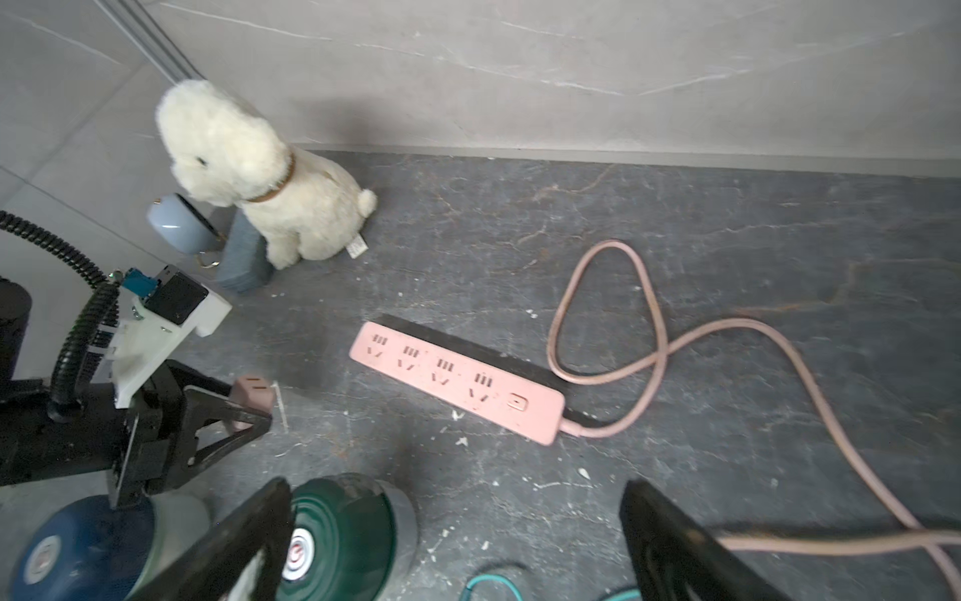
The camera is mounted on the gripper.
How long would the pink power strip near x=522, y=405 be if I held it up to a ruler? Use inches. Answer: 8.9 in
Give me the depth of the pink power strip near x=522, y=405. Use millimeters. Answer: 296 mm
